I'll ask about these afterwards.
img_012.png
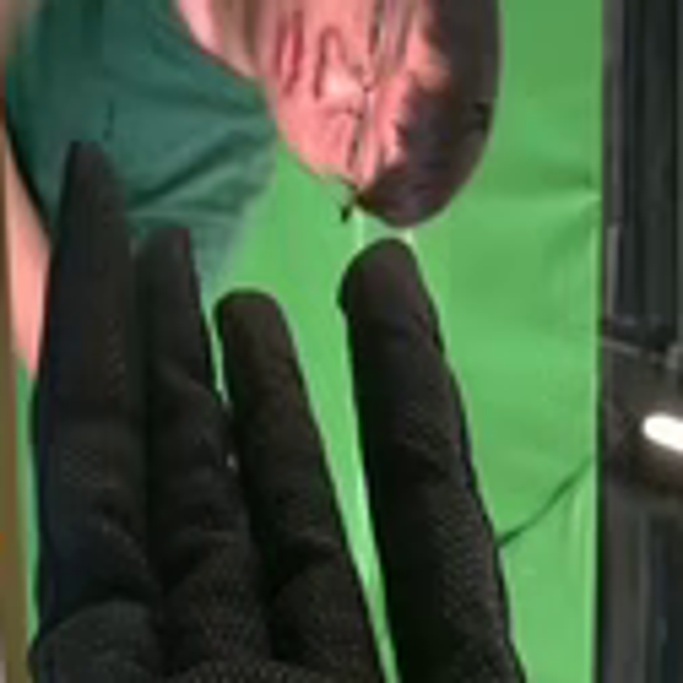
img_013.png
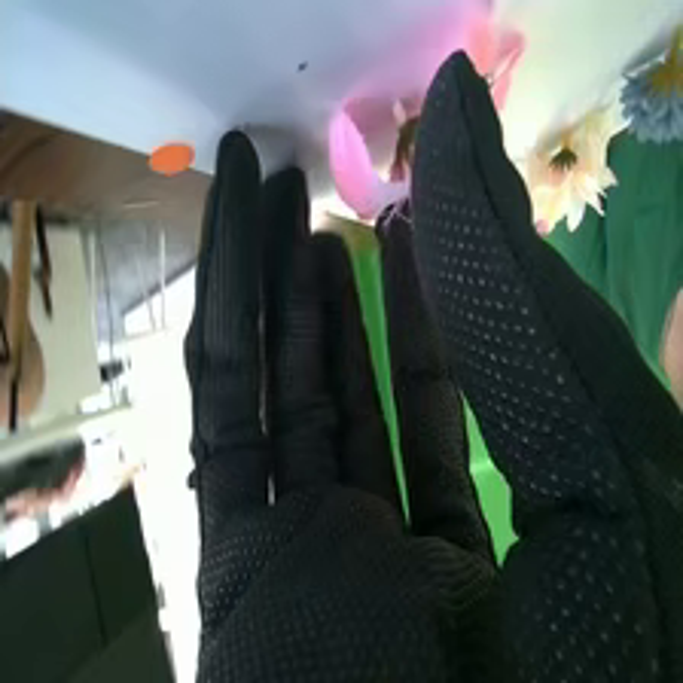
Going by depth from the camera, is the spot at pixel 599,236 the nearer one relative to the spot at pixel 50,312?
yes
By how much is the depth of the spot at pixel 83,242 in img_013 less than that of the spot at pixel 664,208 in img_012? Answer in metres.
0.68 meters
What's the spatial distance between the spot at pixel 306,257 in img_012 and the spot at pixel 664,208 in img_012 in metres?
1.70 meters
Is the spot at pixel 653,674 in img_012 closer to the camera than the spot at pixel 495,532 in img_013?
no
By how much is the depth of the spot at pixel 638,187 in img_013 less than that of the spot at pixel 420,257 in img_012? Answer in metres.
0.74 meters
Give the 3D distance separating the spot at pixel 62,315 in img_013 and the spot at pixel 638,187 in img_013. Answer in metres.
2.09 meters
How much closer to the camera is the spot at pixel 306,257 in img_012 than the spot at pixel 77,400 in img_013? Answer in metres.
0.23 meters
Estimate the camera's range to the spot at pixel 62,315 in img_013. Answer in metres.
1.58 meters
